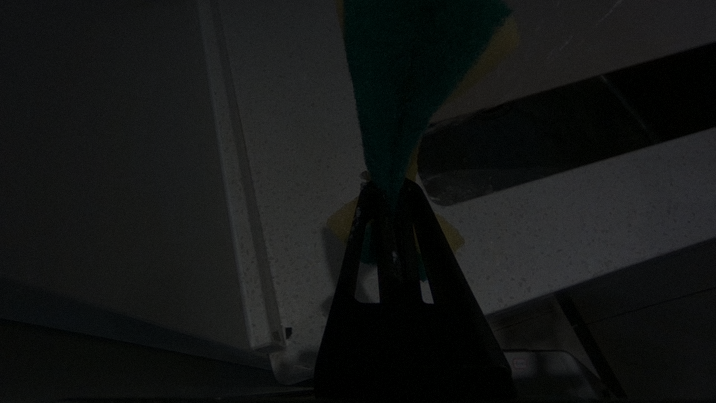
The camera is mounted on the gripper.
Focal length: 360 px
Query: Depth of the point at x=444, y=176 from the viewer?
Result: ~35.3 cm
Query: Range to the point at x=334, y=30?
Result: ~44.4 cm
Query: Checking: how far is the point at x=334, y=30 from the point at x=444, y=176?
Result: ~23.6 cm
